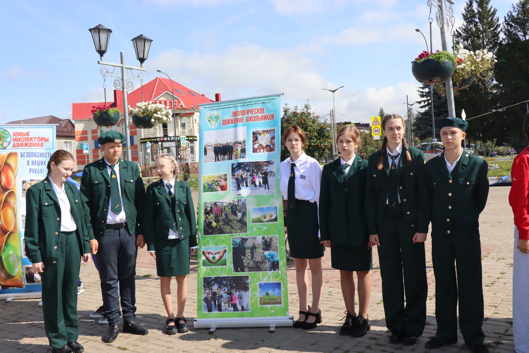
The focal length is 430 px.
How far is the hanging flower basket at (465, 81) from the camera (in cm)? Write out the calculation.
Edges: (452, 88), (474, 77)
Actual size ≈ 40.0 cm
Size in pixels = √((474 - 452)² + (88 - 77)²) = 25 px
Depth = focal length · actual size / size in pixels = 430 · 40.0 / 25 = 688.0 cm
